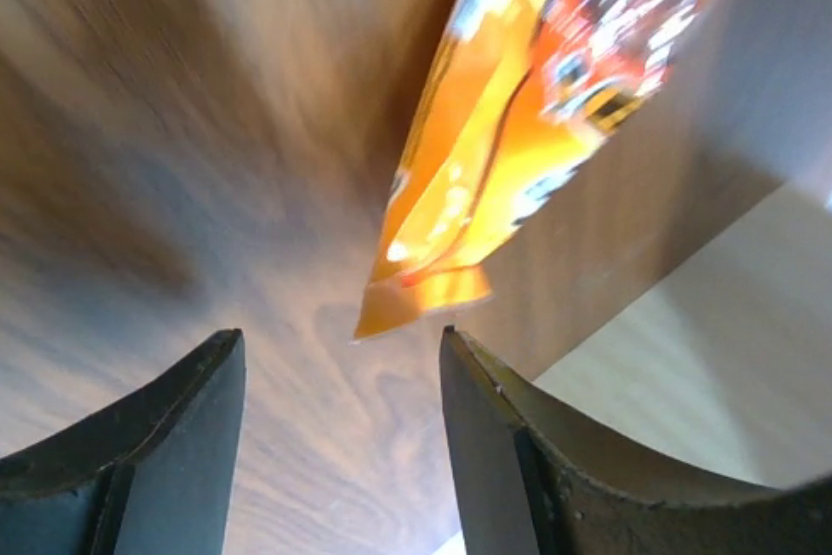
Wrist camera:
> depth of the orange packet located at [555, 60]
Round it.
Approx. 13 centimeters.
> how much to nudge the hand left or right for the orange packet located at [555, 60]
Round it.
Right: 4 centimeters.
